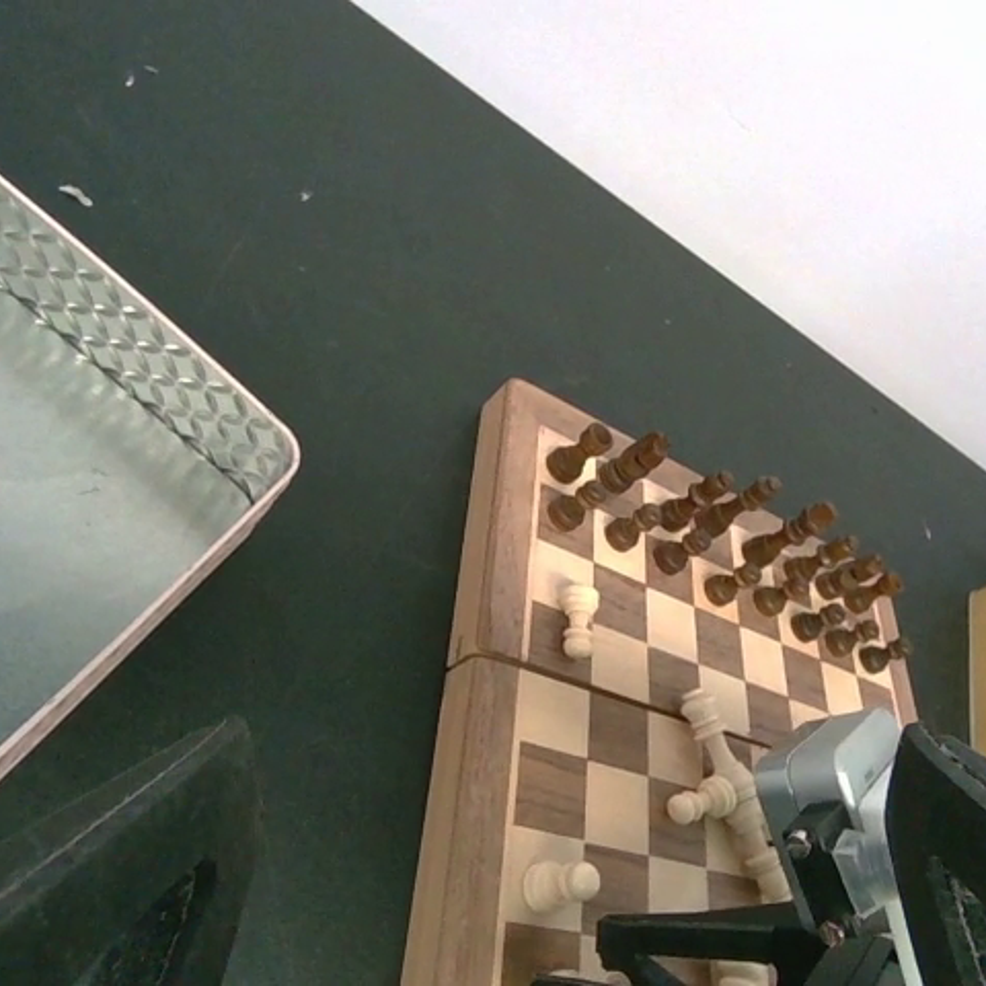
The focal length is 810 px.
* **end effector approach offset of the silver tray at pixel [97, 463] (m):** 0.172
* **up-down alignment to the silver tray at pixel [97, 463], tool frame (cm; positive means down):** 3.4
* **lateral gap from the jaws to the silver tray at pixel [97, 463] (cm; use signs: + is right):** -16.2
